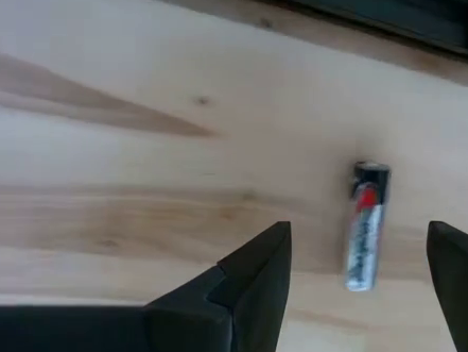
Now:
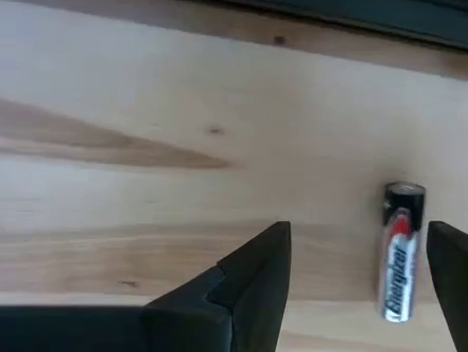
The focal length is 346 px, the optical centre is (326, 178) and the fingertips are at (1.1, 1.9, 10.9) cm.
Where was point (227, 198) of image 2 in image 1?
[208, 165]
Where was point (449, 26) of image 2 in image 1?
[415, 21]
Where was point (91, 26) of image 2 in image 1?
out of view
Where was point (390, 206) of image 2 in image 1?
[357, 181]
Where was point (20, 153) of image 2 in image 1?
[15, 108]
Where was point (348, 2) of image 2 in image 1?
out of view
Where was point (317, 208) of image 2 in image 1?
[290, 181]
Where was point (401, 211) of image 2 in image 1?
[368, 185]
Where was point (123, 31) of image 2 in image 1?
[126, 2]
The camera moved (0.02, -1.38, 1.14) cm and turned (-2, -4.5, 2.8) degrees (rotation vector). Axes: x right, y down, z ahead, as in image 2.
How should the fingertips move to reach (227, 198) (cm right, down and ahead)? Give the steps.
In image 1: (208, 165)
Lens distortion: small
With the camera's turn undone = (208, 165) rotated by (2, 4.5, -2.8) degrees = (237, 158)
Shift in y = 158 − 198 = -40 px
Pixels from centre = 158 − 178 = -20 px
Depth = (focal length × move down − pixels from centre × move ahead) / shift = (346 × (-1.38) − (-20) × 1.14) / (-40) = (-477.48 − (-22.8)) / (-40) = -454.68 / (-40) = 11.4 cm
Right of the camera = (x − centre x) × depth / focal length = (227 − 326) × 11.4 / 346 = -3.3 cm
Down from the camera = (y − centre y) × depth / focal length = (198 − 178) × 11.4 / 346 = 0.7 cm
Offset = (right, down, depth) − fingertips = (-3.3, 0.7, 11.4) − (1.1, 1.9, 10.9) = (-4.4, -1.2, 0.5) cm
Would closing now pinch that exact spot? maybe
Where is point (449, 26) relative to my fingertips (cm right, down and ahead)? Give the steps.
In image 1: (415, 21)
Lens distortion: small
With the camera's turn undone = (415, 21) rotated by (2, 4.5, -2.8) degrees = (438, -3)
Shift in y = -3 − 26 = -29 px
Pixels from centre = -3 − 178 = -181 px
Depth = (focal length × move down − pixels from centre × move ahead) / shift = (346 × (-1.38) − (-181) × 1.14) / (-29) = (-477.48 − (-206.34)) / (-29) = -271.14 / (-29) = 9.3 cm
Right of the camera = (x − centre x) × depth / focal length = (449 − 326) × 9.3 / 346 = 3.3 cm
Down from the camera = (y − centre y) × depth / focal length = (26 − 178) × 9.3 / 346 = -4.1 cm
Offset = (right, down, depth) − fingertips = (3.3, -4.1, 9.3) − (1.1, 1.9, 10.9) = (2.2, -6.0, -1.6) cm
Would closing now pinch that exact spot? no
